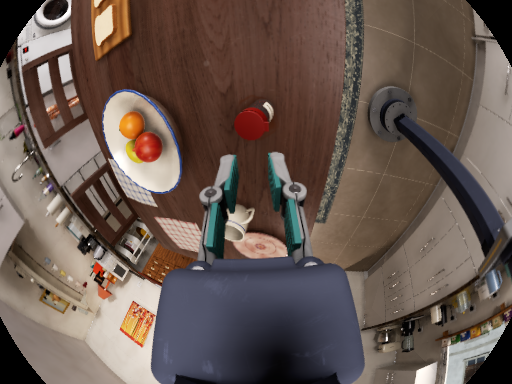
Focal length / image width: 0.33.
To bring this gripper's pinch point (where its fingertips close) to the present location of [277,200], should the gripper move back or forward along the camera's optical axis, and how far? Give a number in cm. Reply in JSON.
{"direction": "back", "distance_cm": 2.2}

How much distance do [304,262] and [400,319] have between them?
187.7 cm

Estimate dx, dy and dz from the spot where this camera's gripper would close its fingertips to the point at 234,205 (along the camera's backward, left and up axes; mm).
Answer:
(14, 13, -23)

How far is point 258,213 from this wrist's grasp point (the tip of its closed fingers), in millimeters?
356

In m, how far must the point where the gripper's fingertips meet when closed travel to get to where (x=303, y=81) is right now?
0.21

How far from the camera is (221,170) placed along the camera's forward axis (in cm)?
12.2

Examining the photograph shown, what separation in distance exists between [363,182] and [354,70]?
2.660ft

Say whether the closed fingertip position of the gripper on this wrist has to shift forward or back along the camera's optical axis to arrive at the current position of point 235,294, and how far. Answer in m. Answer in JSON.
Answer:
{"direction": "back", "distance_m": 0.088}

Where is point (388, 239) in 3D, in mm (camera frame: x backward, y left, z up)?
(-1470, -1485, -532)

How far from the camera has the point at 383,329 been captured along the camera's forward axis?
3.727 feet

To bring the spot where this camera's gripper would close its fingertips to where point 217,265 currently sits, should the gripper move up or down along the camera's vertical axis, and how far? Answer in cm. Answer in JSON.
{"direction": "down", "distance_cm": 4.1}

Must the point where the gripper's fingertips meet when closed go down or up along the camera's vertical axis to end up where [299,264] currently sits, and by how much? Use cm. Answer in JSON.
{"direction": "down", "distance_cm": 4.4}

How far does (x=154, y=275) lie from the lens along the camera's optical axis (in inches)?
71.09

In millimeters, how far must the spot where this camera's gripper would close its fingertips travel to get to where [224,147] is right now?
253

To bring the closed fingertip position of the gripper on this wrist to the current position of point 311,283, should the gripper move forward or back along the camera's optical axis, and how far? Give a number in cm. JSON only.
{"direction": "back", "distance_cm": 8.7}

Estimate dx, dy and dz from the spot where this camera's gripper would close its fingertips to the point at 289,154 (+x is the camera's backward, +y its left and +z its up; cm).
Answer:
(-20.2, -7.0, 6.3)

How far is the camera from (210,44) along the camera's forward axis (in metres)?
0.22

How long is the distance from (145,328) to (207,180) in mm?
2576

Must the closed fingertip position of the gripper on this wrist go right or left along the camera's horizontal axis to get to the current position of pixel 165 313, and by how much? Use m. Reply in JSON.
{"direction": "left", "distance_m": 0.027}

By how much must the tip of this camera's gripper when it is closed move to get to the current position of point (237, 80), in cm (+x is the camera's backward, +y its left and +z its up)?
(-12.4, 3.1, 18.6)
